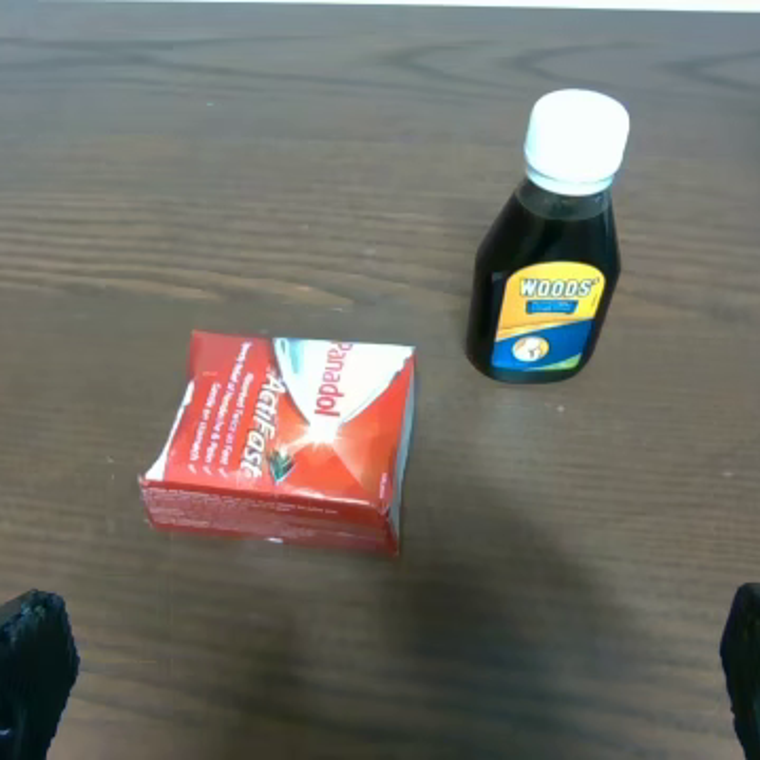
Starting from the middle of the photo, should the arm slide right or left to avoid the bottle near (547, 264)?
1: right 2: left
2
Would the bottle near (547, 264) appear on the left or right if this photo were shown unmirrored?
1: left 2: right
2
